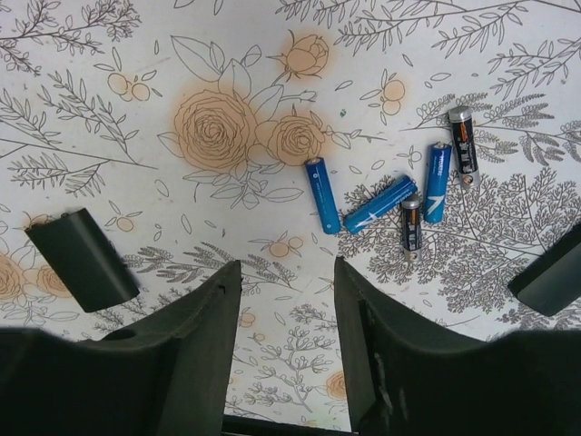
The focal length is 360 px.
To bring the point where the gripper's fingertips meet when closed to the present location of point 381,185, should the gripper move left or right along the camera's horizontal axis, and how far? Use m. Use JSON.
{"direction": "right", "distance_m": 0.051}

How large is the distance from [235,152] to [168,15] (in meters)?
0.065

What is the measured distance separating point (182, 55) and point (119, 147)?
0.057 metres

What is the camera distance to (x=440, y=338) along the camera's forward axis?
0.071 meters

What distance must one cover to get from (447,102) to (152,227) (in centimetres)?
16.9

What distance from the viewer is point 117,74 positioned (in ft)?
0.530

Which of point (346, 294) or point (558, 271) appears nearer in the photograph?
point (346, 294)

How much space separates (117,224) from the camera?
0.661 ft

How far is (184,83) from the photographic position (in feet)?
0.539

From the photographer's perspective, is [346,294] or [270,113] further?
[270,113]

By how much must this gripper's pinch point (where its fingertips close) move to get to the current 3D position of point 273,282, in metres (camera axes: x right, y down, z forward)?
(-0.009, 0.019, 0.077)

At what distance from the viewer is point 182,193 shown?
0.193m

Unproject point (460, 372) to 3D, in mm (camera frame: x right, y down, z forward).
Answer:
(22, 20, 47)

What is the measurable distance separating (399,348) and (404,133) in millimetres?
138

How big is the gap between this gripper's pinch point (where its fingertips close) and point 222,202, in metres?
0.066

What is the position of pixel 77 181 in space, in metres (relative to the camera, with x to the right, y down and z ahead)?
(-0.113, -0.022, 0.187)

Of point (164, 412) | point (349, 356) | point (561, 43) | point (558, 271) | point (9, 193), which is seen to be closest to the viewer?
point (164, 412)

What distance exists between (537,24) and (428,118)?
58mm

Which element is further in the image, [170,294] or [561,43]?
[170,294]

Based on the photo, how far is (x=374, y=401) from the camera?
8.4cm

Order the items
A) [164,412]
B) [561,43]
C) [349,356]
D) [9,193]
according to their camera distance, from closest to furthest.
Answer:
[164,412]
[349,356]
[561,43]
[9,193]

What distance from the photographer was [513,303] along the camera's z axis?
0.242 meters

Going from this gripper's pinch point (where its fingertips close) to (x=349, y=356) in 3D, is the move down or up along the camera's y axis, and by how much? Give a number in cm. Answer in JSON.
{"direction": "down", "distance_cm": 2.6}

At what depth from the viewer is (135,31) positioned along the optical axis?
153 millimetres

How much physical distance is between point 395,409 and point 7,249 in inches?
9.23

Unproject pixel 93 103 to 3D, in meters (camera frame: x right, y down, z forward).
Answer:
(-0.093, -0.056, 0.167)

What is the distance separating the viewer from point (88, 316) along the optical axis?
0.237m
